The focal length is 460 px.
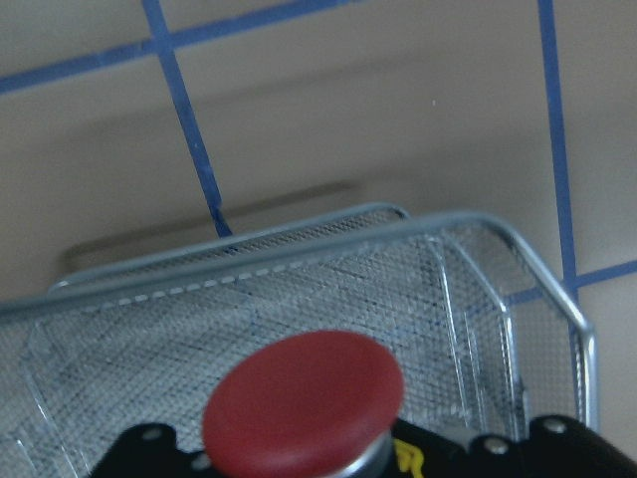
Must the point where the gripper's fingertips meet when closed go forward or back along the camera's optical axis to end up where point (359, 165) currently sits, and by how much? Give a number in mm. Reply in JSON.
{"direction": "forward", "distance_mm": 152}

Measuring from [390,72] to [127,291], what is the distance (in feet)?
0.709

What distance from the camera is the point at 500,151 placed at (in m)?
0.317

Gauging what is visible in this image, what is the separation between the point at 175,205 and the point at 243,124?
0.070 meters

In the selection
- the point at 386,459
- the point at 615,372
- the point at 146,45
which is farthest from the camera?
the point at 615,372

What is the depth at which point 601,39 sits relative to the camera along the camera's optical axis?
30.0 cm

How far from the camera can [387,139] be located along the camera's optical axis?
0.308m

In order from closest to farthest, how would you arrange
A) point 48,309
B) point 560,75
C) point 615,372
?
point 48,309, point 560,75, point 615,372

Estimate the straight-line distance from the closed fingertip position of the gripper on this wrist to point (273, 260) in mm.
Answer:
58

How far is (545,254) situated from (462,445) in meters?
0.266

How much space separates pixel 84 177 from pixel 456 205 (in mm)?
250

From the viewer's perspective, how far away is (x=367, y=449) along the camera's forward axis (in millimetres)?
103

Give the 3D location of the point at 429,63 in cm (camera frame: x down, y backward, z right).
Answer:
(-11.3, -29.6, 7.0)

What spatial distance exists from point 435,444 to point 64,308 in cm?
12.7

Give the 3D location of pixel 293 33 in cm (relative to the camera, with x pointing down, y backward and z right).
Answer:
(-12.7, -28.5, -1.7)

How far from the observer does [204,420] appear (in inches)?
4.50

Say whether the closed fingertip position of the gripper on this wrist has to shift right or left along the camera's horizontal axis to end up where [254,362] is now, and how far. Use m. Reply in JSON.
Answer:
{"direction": "left", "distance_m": 0.030}

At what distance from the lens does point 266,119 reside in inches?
11.75

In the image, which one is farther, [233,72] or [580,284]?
[580,284]

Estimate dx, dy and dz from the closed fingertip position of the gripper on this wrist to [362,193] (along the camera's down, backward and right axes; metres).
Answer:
(-0.089, -0.158, 0.017)

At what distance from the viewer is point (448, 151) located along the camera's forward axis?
1.030ft

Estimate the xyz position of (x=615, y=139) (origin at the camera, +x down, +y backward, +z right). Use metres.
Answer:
(-0.069, -0.320, 0.205)

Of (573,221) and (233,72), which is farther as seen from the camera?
(573,221)

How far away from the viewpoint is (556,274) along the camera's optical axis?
0.346 m

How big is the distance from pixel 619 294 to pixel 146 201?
355 millimetres

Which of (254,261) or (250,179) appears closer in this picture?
(254,261)

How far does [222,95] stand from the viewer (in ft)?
0.959
